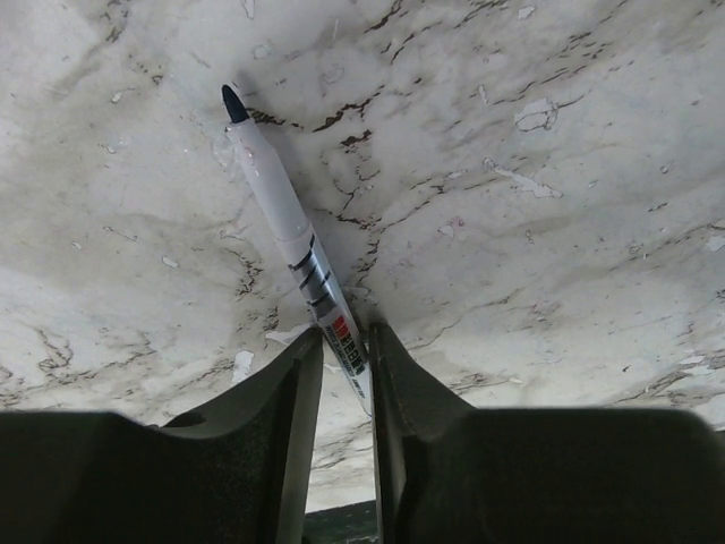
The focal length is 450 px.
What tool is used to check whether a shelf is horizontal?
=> A spirit level
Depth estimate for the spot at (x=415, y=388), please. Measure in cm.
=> About 8.9 centimeters
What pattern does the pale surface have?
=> Marble-like brown and grey veins
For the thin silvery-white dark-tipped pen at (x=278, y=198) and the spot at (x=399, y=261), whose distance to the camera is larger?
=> The spot at (x=399, y=261)
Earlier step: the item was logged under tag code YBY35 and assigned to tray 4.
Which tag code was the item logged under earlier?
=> The item was logged under tag code YBY35.
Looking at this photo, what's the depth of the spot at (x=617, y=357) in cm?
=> About 16.6 centimeters
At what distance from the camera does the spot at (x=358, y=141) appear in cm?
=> About 9.7 centimeters
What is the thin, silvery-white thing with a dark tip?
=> A marker pen
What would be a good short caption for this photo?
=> Robot gripper reaching for a pen
